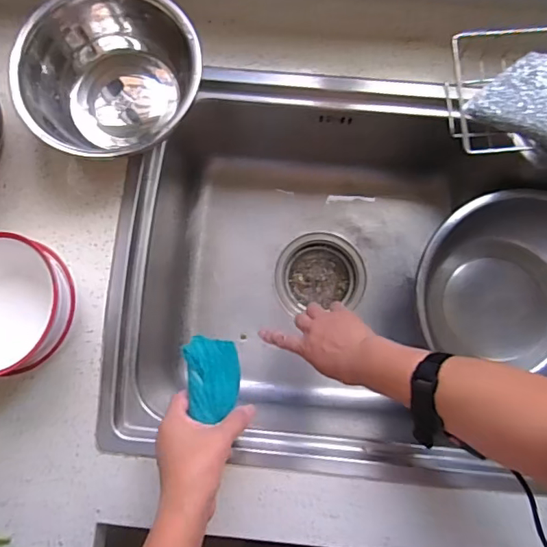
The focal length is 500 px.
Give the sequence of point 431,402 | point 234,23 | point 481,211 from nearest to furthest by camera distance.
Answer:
1. point 431,402
2. point 234,23
3. point 481,211

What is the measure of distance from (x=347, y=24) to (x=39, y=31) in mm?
346

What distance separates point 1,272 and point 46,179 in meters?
0.13

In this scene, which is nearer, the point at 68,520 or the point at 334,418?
the point at 68,520

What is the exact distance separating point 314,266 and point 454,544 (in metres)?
0.42

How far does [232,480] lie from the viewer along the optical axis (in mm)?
546

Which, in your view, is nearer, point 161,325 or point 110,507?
point 110,507

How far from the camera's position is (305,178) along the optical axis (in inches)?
30.65

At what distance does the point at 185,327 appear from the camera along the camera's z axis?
76.1 cm

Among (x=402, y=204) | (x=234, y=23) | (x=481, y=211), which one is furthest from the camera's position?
(x=402, y=204)

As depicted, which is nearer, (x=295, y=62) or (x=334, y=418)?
(x=295, y=62)

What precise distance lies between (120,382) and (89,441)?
6.7 centimetres

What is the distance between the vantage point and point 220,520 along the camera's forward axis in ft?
1.76

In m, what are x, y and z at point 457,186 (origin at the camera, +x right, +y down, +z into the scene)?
(0.280, -0.135, 0.763)

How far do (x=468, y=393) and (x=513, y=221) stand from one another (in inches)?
13.38

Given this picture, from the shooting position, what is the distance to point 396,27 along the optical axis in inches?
22.95

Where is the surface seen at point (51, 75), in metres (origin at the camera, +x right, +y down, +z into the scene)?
(-0.241, -0.216, 0.522)

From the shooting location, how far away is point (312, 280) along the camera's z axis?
829 millimetres

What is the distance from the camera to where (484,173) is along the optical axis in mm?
720

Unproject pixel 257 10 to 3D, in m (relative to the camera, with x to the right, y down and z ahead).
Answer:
(-0.019, -0.314, 0.572)

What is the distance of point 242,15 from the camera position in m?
0.58

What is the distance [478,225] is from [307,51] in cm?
32.4

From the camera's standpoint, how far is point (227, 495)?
542 mm
